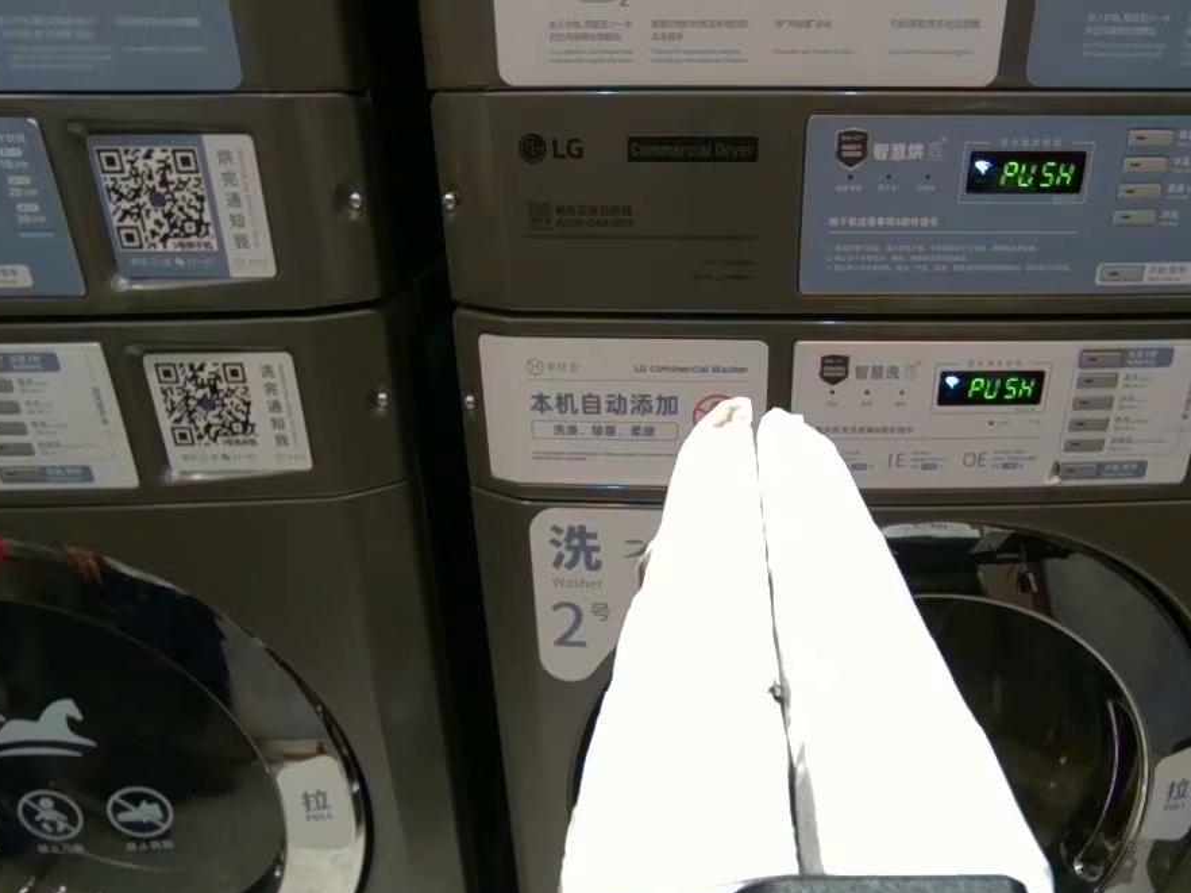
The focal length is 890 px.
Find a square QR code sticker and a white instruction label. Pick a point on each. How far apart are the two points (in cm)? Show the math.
Square QR code sticker: at (224, 396), depth ≈ 59.4 cm
White instruction label: at (597, 400), depth ≈ 59.1 cm
Gap across the image ≈ 25.1 cm
Depth gap = 59.4 − 59.1 = 0.3 cm
Distance = √(gap across the image² + depth gap²) = √(25.1² + 0.3²) = 25.1 cm
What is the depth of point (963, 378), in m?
0.580
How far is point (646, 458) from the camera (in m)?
0.607
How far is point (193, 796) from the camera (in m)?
0.756
